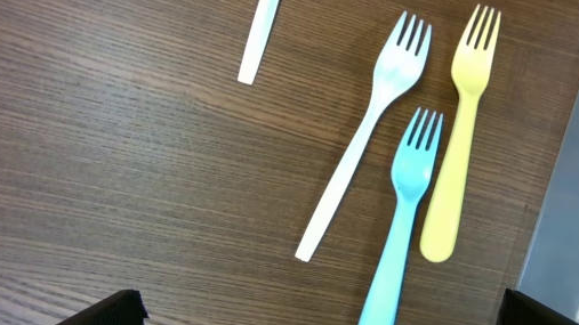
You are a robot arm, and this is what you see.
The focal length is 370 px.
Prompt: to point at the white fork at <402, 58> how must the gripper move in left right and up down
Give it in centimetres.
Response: right by 4.8; up by 3.9

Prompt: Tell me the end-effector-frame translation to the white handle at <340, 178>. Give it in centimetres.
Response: right by 1.2; down by 2.8; forward by 13.2

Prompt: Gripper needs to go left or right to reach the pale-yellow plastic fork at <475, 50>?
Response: right

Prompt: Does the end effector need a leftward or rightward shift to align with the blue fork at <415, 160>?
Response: right

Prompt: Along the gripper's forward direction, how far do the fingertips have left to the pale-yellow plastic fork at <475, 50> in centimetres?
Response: 17.4

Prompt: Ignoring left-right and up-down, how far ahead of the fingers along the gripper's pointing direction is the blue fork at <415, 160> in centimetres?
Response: 13.9

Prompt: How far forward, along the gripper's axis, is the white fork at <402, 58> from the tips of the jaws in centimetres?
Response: 15.8

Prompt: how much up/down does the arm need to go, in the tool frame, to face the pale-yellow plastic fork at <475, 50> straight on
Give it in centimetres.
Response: up by 4.2

